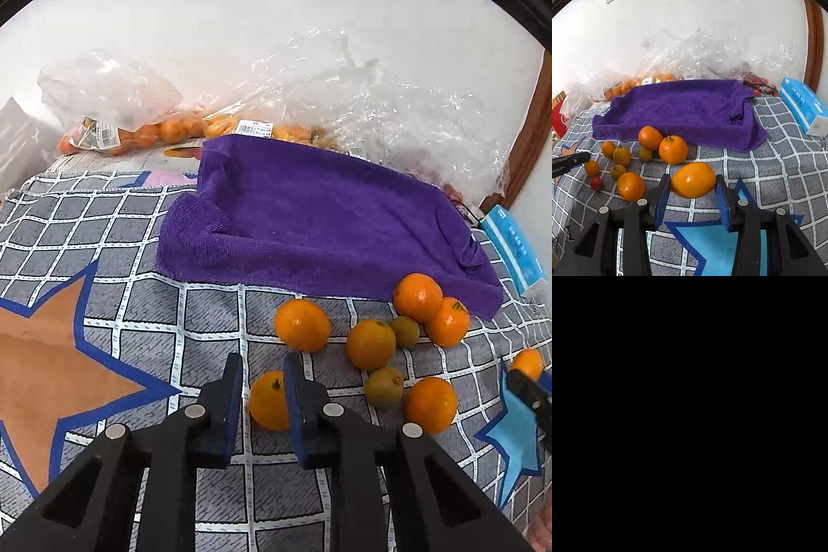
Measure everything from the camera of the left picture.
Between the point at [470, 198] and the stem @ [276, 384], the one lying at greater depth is the point at [470, 198].
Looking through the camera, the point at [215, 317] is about 167 millimetres away.
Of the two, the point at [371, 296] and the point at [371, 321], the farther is the point at [371, 296].
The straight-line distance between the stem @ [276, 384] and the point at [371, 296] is 119 millimetres.
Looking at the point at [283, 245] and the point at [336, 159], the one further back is the point at [336, 159].
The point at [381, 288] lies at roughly 199 millimetres from the camera.
